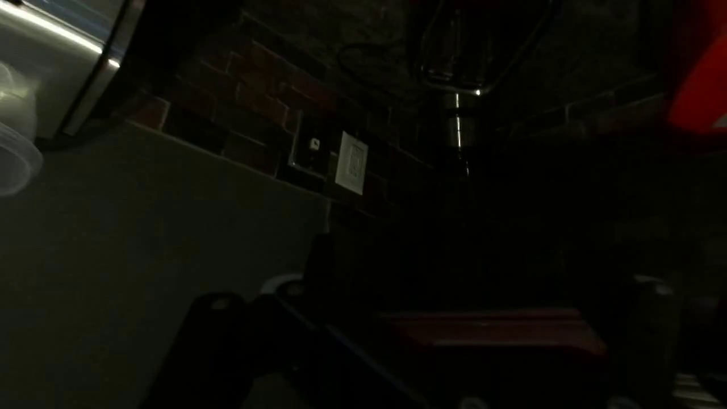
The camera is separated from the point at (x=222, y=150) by 27.0 inches.
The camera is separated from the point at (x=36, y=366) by 19.0 inches.
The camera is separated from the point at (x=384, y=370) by 3.1 inches.
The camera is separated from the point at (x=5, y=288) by 18.9 inches.
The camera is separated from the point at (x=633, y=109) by 33.7 inches.
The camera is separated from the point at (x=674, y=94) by 19.3 inches.
